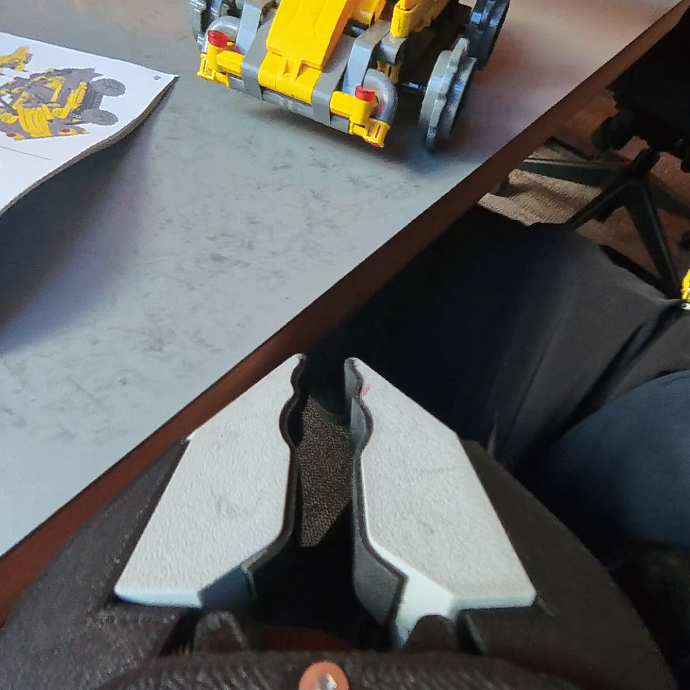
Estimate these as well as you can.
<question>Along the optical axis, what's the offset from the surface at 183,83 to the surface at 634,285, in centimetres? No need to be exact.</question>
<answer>6</answer>
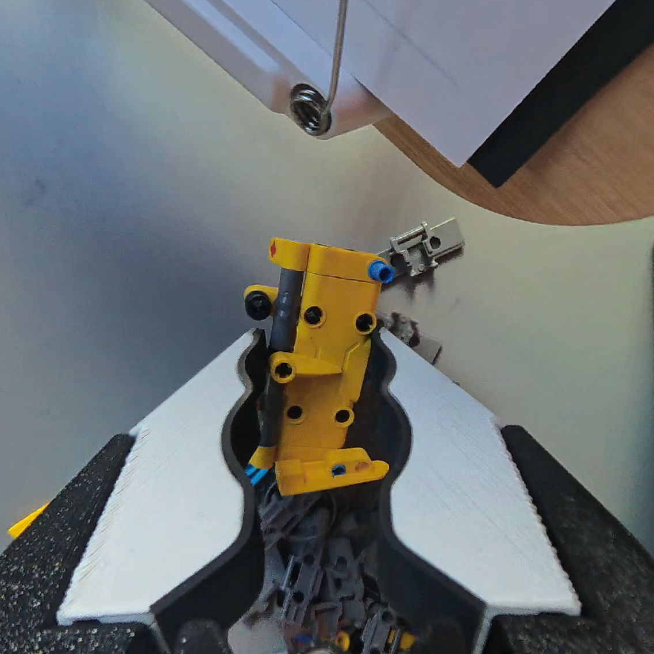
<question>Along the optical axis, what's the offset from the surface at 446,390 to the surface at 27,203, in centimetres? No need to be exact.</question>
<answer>8</answer>
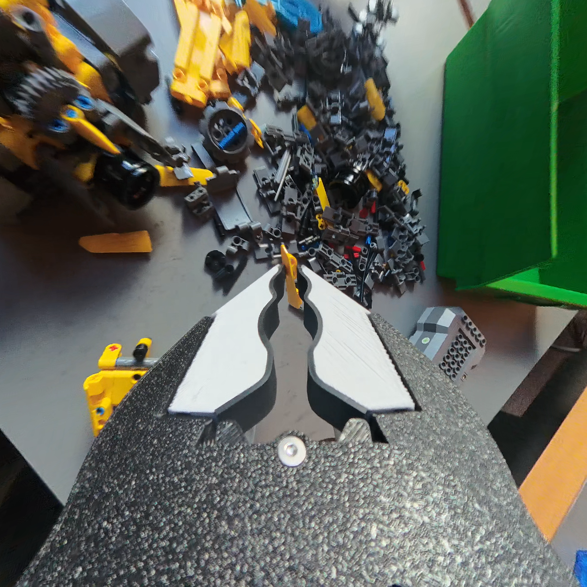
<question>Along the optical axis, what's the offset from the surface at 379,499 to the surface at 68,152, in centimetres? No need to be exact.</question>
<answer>8</answer>
